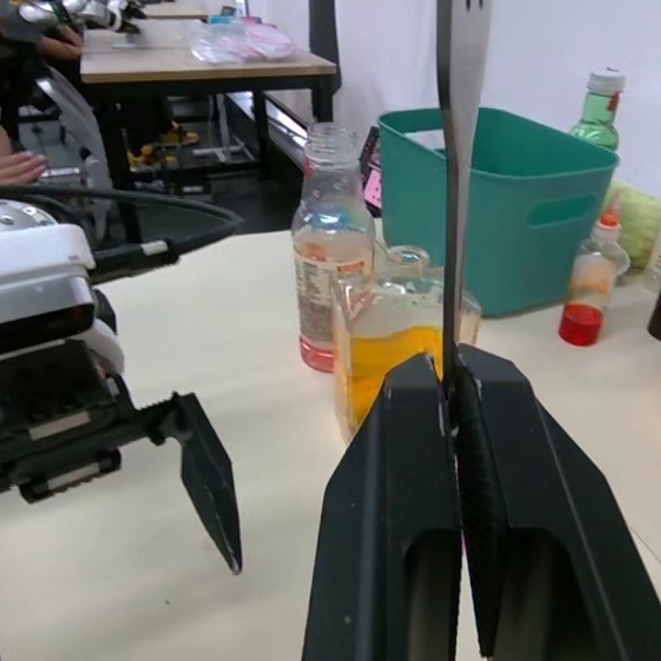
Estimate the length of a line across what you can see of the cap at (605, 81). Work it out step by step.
Real size ≈ 3.8 cm
Edge pixels: (589, 81), (624, 81)
Apparent size = 624 − 589 = 35 px
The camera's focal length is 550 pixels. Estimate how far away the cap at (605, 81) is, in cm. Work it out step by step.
Distance from the camera = focal length × real size ÷ apparent size = 550 × 3.8 ÷ 35 = 59.7 cm
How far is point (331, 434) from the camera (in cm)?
39.9
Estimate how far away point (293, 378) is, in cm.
44.9
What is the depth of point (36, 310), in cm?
16.8
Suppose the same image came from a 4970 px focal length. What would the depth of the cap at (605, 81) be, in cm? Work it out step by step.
Distance from the camera = focal length × real size ÷ apparent size = 4970 × 3.8 ÷ 35 = 539.6 cm
